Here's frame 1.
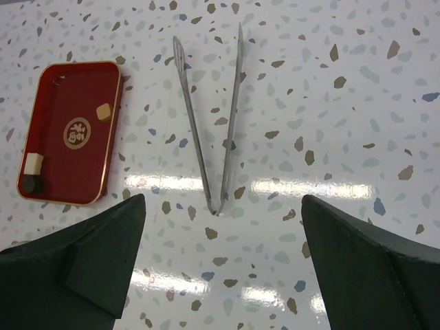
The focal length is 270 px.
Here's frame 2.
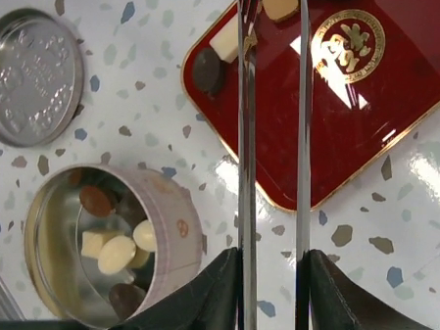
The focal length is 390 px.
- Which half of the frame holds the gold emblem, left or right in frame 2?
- Right
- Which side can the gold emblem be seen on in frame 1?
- Left
